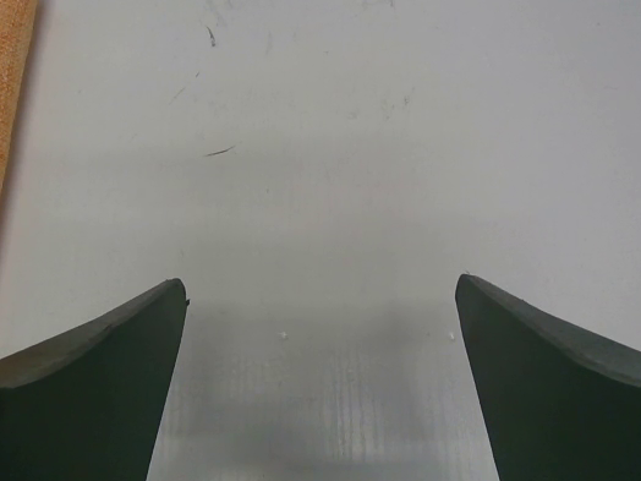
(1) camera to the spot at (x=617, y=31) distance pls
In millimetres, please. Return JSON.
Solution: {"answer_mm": 265}
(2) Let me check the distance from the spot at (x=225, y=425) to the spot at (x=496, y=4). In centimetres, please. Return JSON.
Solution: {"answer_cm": 25.9}
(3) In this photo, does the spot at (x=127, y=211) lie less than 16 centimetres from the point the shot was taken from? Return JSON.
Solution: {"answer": false}
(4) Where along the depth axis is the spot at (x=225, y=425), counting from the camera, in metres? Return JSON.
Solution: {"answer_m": 0.180}
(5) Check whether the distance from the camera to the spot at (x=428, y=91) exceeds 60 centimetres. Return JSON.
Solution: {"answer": false}
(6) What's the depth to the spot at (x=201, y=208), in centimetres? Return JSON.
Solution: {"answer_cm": 21.2}
